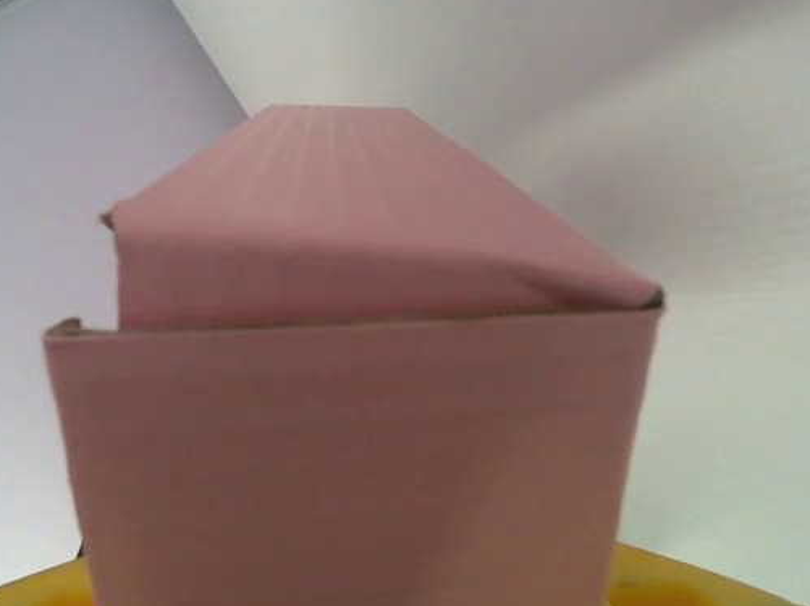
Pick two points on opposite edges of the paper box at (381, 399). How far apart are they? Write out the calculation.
True size ≈ 4.6 cm
Opposite edges: (57, 399), (641, 399)
Size in pixels = 641 - 57 = 584 px
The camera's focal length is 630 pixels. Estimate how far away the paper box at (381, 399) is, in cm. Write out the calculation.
Distance from the camera = focal length · true size / size in pixels = 630 · 4.6 / 584 = 5.0 cm
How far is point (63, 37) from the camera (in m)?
0.74
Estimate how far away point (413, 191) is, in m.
0.07
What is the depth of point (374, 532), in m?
0.05
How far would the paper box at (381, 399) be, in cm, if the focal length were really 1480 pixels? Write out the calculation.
Distance from the camera = focal length · true size / size in pixels = 1480 · 4.6 / 584 = 11.7 cm
